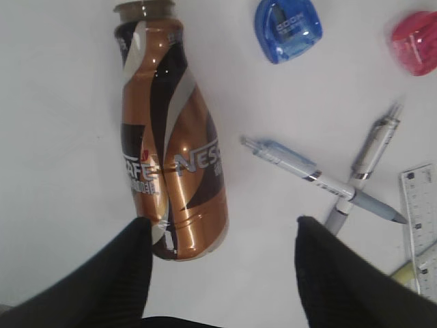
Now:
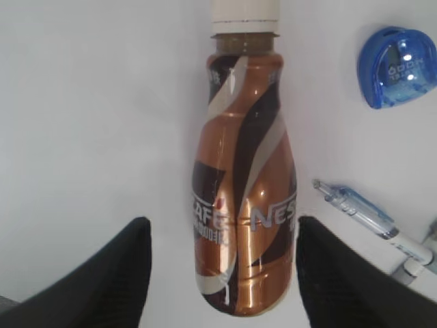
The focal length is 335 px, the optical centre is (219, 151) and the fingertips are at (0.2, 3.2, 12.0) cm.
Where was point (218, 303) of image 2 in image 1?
[162, 251]
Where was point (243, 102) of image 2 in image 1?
[150, 62]
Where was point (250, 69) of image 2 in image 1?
[150, 31]
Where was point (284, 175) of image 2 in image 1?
[200, 124]
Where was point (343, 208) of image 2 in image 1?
[269, 158]
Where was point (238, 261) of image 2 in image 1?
[171, 206]
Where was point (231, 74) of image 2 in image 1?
[135, 38]
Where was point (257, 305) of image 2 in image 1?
[197, 246]
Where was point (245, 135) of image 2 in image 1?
[157, 91]
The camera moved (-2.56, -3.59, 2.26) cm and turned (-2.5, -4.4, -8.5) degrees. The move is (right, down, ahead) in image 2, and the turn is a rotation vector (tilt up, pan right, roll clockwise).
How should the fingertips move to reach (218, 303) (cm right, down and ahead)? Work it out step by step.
Match in image 1: (162, 251)
Lens distortion: small
Without the rotation = (162, 251) rotated by (2.5, 4.4, 8.5) degrees = (176, 227)
Shift in y = 227 - 303 = -76 px
Pixels from centre = 227 - 151 = 76 px
Depth = (focal length · move down - pixels from centre · move ahead) / shift = (335 · (-3.59) - 76 · 2.26) / (-76) = (-1202.65 - 171.76) / (-76) = -1374.41 / (-76) = 18.1 cm
Right of the camera = (x - centre x) · depth / focal length = (218 - 219) · 18.1 / 335 = -0.1 cm
Down from the camera = (y - centre y) · depth / focal length = (303 - 151) · 18.1 / 335 = 8.2 cm
Offset = (right, down, depth) - fingertips = (-0.1, 8.2, 18.1) - (0.2, 3.2, 12.0) = (-0.3, 5.0, 6.1) cm
Between the fingers? no
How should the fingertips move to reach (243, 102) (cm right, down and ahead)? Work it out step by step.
Match in image 1: (150, 62)
Lens distortion: small
Without the rotation = (150, 62) rotated by (2.5, 4.4, 8.5) degrees = (191, 40)
Shift in y = 40 - 102 = -62 px
Pixels from centre = 40 - 151 = -111 px
Depth = (focal length · move down - pixels from centre · move ahead) / shift = (335 · (-3.59) - (-111) · 2.26) / (-62) = (-1202.65 - (-250.86)) / (-62) = -951.79 / (-62) = 15.4 cm
Right of the camera = (x - centre x) · depth / focal length = (243 - 219) · 15.4 / 335 = 1.1 cm
Down from the camera = (y - centre y) · depth / focal length = (102 - 151) · 15.4 / 335 = -2.3 cm
Offset = (right, down, depth) - fingertips = (1.1, -2.3, 15.4) - (0.2, 3.2, 12.0) = (0.9, -5.5, 3.4) cm
Between the fingers? no
